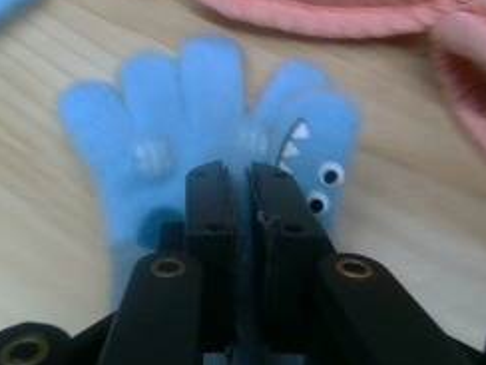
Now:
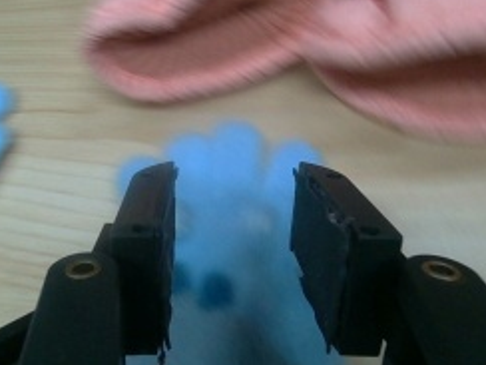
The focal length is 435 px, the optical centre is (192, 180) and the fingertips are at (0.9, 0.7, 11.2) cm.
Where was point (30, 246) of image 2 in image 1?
[8, 121]
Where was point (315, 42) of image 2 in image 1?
[457, 15]
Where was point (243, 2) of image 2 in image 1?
out of view
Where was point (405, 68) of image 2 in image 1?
out of view
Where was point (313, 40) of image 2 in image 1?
[456, 12]
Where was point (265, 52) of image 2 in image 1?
[385, 7]
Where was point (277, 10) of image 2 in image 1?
out of view
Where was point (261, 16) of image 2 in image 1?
out of view
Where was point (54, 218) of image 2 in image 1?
[47, 101]
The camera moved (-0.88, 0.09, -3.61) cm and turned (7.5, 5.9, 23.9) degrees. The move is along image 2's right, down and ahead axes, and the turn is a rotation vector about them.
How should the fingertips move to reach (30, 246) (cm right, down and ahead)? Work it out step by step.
Same point in image 1: (8, 121)
Lens distortion: small
Corrected for the turn = (8, 121) rotated by (-7.5, -5.9, -23.9) degrees = (-44, 268)
Disparity in x = -44 − 30 = -74 px
Pixels from centre = -44 − 192 = -236 px
Depth = (focal length × move right − pixels from centre × move ahead) ÷ disparity = (435 × (-0.88) − (-236) × (-3.61)) ÷ (-74) = (-382.8 − 851.96) ÷ (-74) = -1234.76 ÷ (-74) = 16.7 cm
Right of the camera = (x − centre x) × depth ÷ focal length = (30 − 192) × 16.7 ÷ 435 = -6.2 cm
Down from the camera = (y − centre y) × depth ÷ focal length = (246 − 180) × 16.7 ÷ 435 = 2.5 cm
From the fingertips = (right, down, depth) − fingertips = (-6.2, 2.5, 16.7) − (0.9, 0.7, 11.2) = (-7.1, 1.8, 5.5) cm
Would closing now pinch that exact spot? no
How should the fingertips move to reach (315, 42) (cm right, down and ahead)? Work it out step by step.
Same point in image 1: (457, 15)
Lens distortion: small
Corrected for the turn = (457, 15) rotated by (-7.5, -5.9, -23.9) degrees = (320, 7)
Disparity in y = 7 − 42 = -35 px
Pixels from centre = 7 − 180 = -173 px
Depth = (focal length × move down − pixels from centre × move ahead) ÷ disparity = (435 × 0.09 − (-173) × (-3.61)) ÷ (-35) = (39.15 − 624.53) ÷ (-35) = -585.38 ÷ (-35) = 16.7 cm
Right of the camera = (x − centre x) × depth ÷ focal length = (315 − 192) × 16.7 ÷ 435 = 4.7 cm
Down from the camera = (y − centre y) × depth ÷ focal length = (42 − 180) × 16.7 ÷ 435 = -5.3 cm
From the fingertips = (right, down, depth) − fingertips = (4.7, -5.3, 16.7) − (0.9, 0.7, 11.2) = (3.8, -6.0, 5.5) cm
Would closing now pinch that exact spot? no
